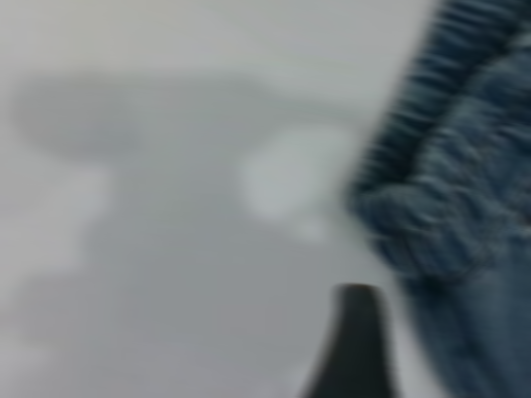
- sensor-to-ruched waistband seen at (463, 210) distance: 237 mm
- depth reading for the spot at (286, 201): 256 mm
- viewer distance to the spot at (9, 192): 239 mm
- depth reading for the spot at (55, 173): 241 mm
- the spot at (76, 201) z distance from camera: 243 mm
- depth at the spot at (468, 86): 248 mm
